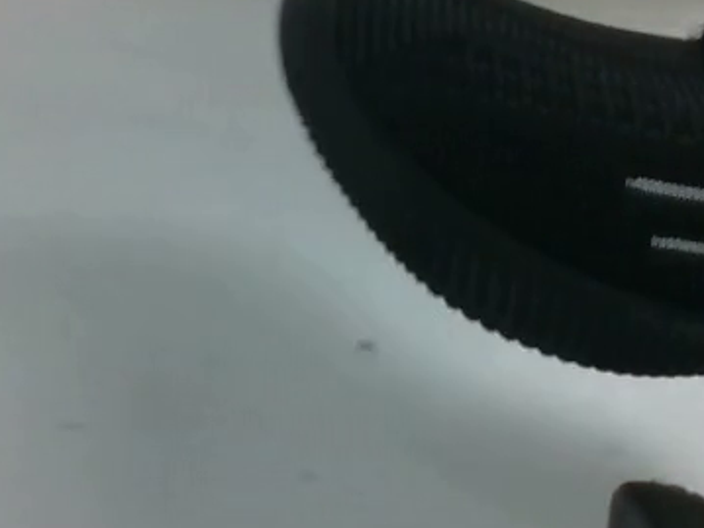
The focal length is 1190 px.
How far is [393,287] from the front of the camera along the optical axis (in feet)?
1.19

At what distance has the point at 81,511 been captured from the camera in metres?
0.29

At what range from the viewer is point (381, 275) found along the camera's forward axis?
0.36 metres

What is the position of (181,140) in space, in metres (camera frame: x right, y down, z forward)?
(-0.050, -0.036, 0.350)

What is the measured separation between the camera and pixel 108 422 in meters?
0.30

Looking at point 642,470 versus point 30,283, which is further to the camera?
point 642,470

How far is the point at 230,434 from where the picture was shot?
31.7 cm

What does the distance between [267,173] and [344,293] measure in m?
0.04

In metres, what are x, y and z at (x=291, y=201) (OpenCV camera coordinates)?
(-0.018, -0.019, 0.358)

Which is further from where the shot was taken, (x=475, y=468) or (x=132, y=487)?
(x=475, y=468)

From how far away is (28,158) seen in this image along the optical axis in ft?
1.06

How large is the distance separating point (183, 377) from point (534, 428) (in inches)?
4.43

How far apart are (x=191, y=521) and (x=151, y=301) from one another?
0.06 metres

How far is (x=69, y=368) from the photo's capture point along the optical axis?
30.4 cm

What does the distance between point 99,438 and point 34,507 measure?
25 mm

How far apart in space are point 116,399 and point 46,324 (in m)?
0.03

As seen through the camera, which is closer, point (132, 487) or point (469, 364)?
point (132, 487)

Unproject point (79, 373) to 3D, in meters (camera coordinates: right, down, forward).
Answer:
(-0.071, 0.029, 0.305)

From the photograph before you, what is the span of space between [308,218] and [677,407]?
0.14m

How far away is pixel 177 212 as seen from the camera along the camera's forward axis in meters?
0.34

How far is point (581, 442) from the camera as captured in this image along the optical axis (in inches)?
14.59
